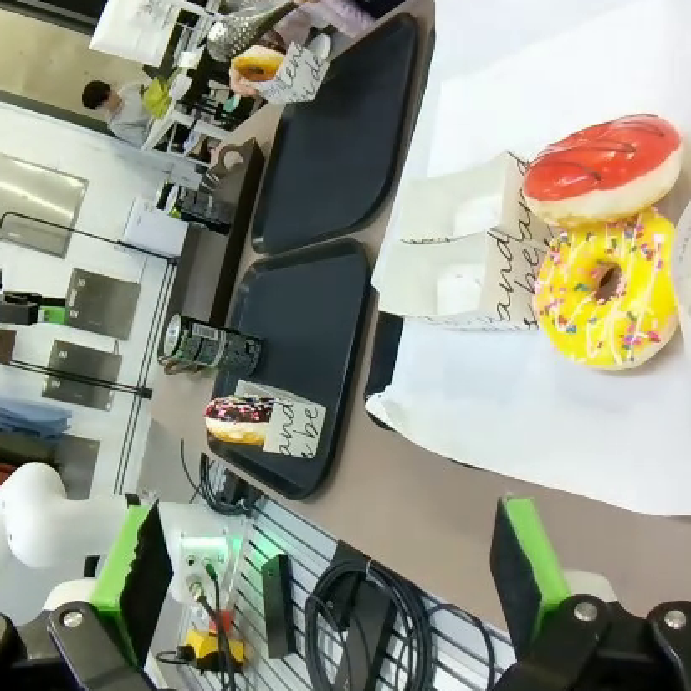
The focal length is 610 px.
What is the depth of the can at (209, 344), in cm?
75.3
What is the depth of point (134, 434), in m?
3.98
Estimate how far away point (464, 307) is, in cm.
38.3
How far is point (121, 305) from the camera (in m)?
3.98
